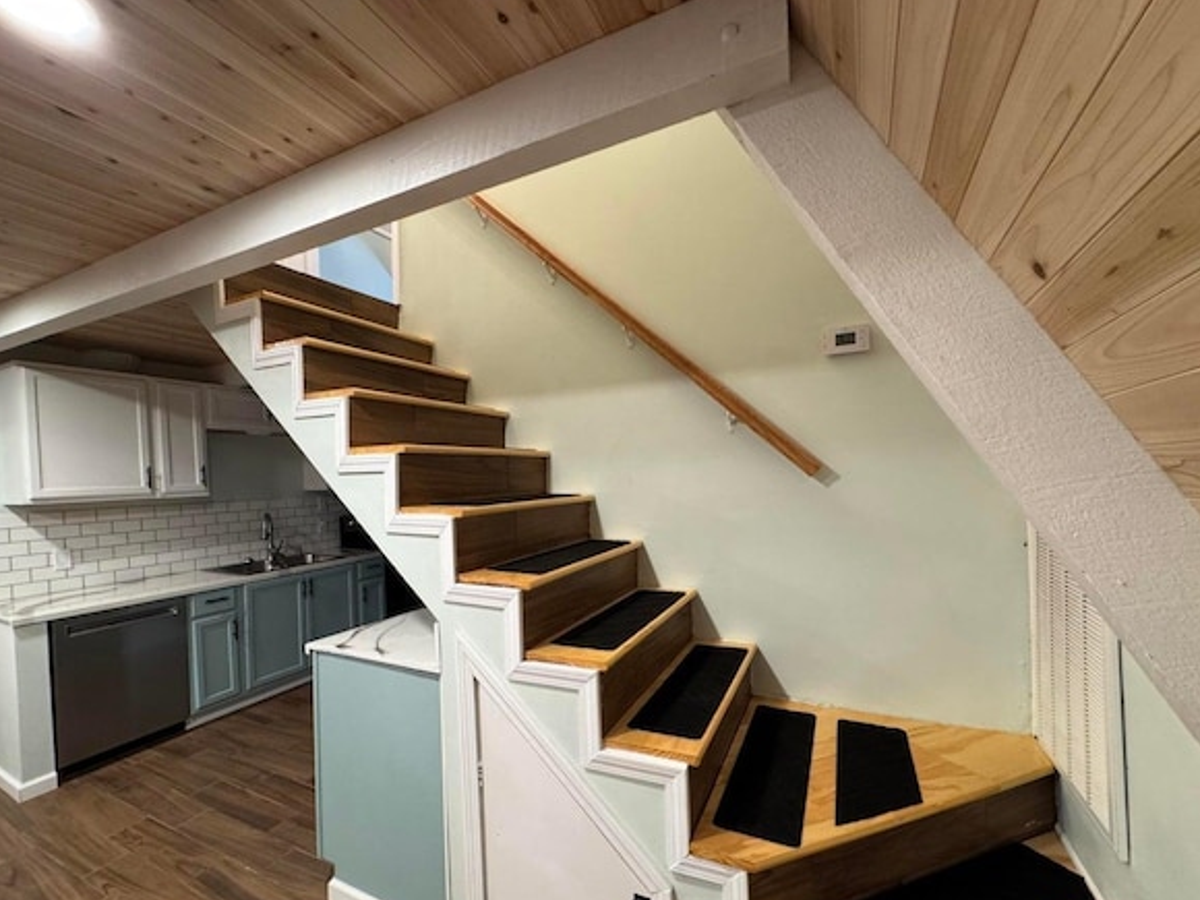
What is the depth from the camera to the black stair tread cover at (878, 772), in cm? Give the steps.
Opposite edges: (846, 719), (846, 825)
True size across the line of sight ≈ 32.7 cm
Size in the image = 825 − 719 = 106 px
Focal length ≈ 530 px
Depth = focal length × true size / size in the image = 530 × 32.7 / 106 = 163.5 cm
